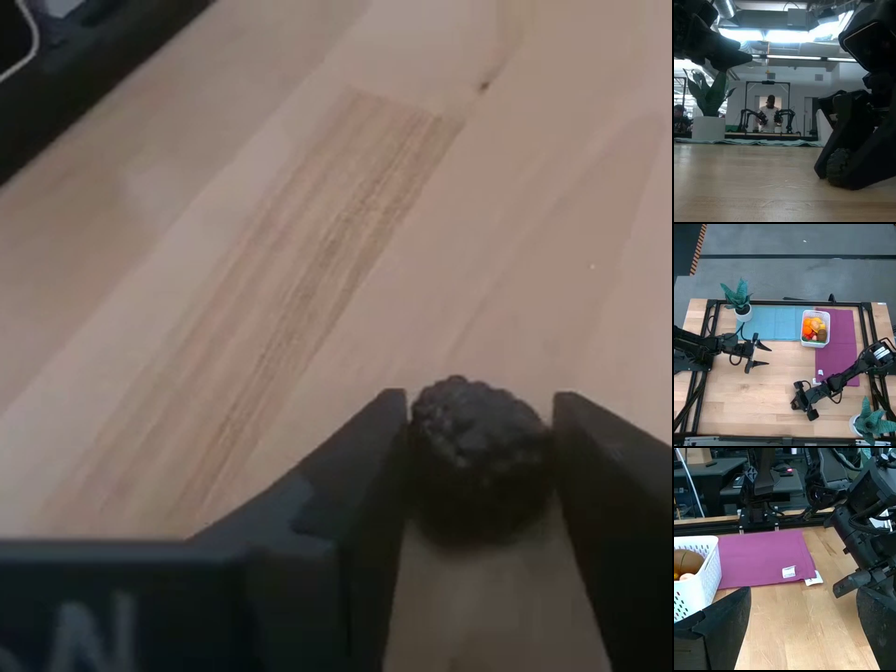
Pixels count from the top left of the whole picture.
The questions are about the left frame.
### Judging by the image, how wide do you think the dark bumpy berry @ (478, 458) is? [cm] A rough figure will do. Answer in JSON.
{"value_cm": 2}

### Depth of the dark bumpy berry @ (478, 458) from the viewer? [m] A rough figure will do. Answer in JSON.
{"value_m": 0.10}

